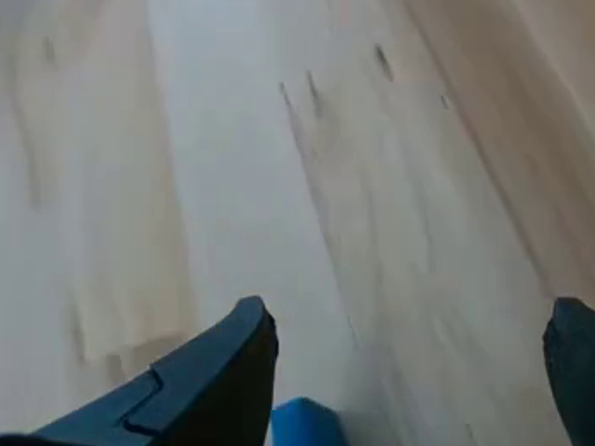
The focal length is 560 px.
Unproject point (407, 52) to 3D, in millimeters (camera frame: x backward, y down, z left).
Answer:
(-191, -60, -39)

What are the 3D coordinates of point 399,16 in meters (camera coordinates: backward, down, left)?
(-0.199, -0.075, -0.037)

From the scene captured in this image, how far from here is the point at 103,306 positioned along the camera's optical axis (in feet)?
0.599

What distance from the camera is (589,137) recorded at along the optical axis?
0.158 m

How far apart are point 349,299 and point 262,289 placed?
1.07 inches

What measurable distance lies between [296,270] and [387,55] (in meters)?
0.084

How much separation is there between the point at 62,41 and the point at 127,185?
3.35 inches

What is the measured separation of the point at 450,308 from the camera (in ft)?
0.492

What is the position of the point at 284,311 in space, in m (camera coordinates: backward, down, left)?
(-0.164, 0.026, 0.003)

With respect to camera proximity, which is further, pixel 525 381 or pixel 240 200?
pixel 240 200

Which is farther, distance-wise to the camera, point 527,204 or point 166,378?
point 527,204

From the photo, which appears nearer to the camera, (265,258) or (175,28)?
(265,258)

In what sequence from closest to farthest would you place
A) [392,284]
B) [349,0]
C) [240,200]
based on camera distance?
1. [392,284]
2. [240,200]
3. [349,0]

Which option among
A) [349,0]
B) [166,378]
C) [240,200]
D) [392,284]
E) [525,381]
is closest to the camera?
[166,378]

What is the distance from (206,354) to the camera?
0.081 m

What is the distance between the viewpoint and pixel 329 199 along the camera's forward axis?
0.576 feet

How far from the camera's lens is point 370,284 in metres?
0.160

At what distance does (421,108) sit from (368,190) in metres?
0.034

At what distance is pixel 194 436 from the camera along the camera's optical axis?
0.221 ft

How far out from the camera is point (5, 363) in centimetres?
18.4

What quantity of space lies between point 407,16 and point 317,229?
0.088 m

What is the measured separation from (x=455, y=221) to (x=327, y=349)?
5.3 cm

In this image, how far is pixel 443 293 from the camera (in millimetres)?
152
